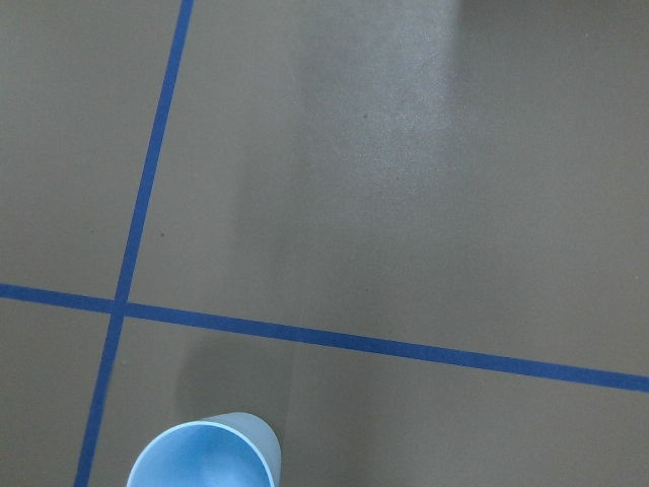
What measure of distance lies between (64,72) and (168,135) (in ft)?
0.34

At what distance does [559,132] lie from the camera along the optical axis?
0.34 metres

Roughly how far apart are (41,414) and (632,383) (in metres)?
0.40

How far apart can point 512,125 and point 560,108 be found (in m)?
0.04

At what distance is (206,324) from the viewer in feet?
1.08

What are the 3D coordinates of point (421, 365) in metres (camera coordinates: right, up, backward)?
(0.065, -0.084, -0.316)

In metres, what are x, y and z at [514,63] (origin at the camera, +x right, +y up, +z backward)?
(0.141, 0.133, -0.347)

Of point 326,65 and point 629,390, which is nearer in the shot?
point 629,390

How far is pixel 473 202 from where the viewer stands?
0.33 metres

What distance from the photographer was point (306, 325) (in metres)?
0.33

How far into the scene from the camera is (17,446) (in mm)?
325

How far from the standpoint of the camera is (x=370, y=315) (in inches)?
12.75

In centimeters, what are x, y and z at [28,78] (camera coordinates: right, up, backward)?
(-23.6, 13.0, -37.1)

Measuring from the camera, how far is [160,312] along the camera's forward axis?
0.33 m

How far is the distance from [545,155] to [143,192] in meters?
0.29

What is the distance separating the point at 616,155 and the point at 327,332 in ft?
0.79

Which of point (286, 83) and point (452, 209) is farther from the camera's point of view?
point (286, 83)

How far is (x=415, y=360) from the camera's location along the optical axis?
0.32 m

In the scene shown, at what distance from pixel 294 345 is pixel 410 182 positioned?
5.59 inches

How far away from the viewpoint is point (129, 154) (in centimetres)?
35.5

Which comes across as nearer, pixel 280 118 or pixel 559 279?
pixel 559 279
